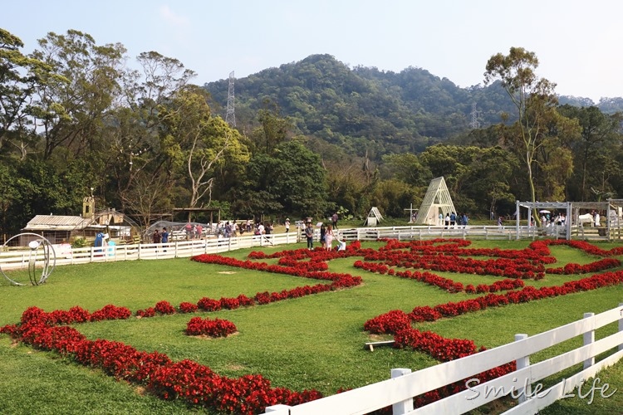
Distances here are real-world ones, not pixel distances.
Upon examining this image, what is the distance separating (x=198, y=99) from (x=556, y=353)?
5494cm

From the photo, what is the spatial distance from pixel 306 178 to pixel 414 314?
5309cm

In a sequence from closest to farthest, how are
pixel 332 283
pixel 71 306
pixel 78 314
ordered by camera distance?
1. pixel 78 314
2. pixel 71 306
3. pixel 332 283

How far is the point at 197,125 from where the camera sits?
2400 inches

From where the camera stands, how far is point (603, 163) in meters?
69.8

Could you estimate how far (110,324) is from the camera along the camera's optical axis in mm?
12305

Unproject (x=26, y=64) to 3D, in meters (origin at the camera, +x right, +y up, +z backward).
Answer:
(-23.96, 12.03, -45.75)

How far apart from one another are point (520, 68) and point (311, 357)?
4601 cm

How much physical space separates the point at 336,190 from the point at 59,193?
34.0 metres

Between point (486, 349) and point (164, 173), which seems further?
point (164, 173)

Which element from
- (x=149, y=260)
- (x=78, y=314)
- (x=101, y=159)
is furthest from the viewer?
(x=101, y=159)

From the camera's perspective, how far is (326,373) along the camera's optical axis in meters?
8.29

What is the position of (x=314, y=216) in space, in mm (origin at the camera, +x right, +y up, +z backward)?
(351, -1052, -65688)

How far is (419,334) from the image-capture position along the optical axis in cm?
990

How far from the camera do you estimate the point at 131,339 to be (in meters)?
10.5

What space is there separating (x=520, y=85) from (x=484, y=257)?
2591 centimetres

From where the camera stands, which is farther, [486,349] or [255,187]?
[255,187]

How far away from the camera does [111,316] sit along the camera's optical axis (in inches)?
515

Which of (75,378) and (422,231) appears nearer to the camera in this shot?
(75,378)

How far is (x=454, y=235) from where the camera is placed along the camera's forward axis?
39.2 meters

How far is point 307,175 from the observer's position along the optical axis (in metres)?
66.6

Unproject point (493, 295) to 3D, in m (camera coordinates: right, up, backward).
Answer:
(4.89, -2.38, -14.68)

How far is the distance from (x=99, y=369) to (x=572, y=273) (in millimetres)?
19510
